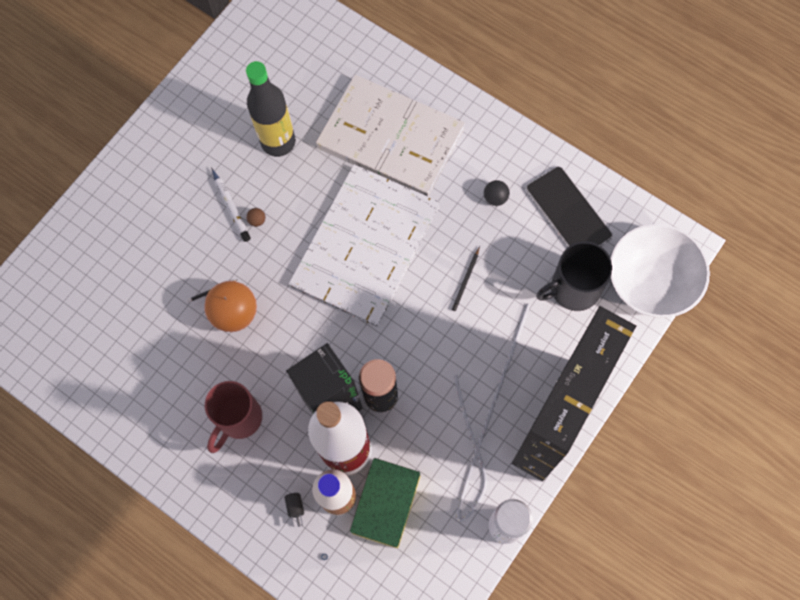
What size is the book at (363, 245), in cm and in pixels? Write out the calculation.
True span ≈ 23.0 cm
Edge pixels: (332, 306), (395, 183)
Apparent span = √((395 - 332)² + (306 - 183)²) = 138 px
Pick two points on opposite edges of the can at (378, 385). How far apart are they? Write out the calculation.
True span ≈ 5.1 cm
Edge pixels: (361, 388), (396, 383)
Apparent span = √((396 - 361)² + (388 - 383)²) = 35 px
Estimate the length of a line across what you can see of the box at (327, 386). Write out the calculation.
True span ≈ 7.2 cm
Edge pixels: (304, 402), (348, 373)
Apparent span = √((348 - 304)² + (402 - 373)²) = 53 px
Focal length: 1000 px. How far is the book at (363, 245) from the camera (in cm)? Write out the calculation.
Distance from the camera = focal length · true span / apparent span = 1000 · 23.0 / 138 = 166.7 cm
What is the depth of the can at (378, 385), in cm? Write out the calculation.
Distance from the camera = focal length · true span / apparent span = 1000 · 5.1 / 35 = 145.7 cm
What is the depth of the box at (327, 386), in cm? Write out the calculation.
Distance from the camera = focal length · true span / apparent span = 1000 · 7.2 / 53 = 135.8 cm
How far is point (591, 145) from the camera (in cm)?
262.5
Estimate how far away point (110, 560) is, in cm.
234.1
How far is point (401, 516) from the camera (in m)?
1.47
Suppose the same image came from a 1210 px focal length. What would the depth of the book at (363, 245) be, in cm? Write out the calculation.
Distance from the camera = focal length · true span / apparent span = 1210 · 23.0 / 138 = 201.7 cm
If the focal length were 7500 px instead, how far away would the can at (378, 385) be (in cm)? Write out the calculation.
Distance from the camera = focal length · true span / apparent span = 7500 · 5.1 / 35 = 1092.9 cm
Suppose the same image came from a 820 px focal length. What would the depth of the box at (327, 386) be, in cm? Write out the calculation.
Distance from the camera = focal length · true span / apparent span = 820 · 7.2 / 53 = 111.4 cm
